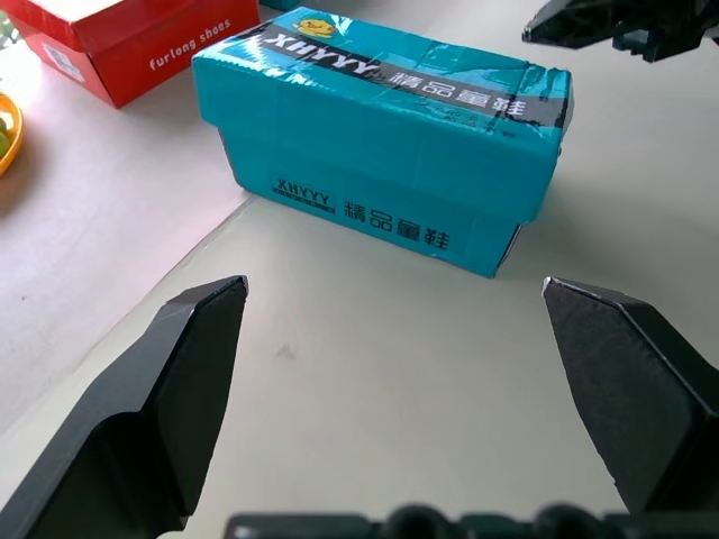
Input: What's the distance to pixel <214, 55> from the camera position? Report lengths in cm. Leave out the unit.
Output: 27.2
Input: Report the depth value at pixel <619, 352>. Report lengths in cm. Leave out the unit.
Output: 7.6
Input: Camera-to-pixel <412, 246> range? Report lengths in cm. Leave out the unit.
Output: 32.5
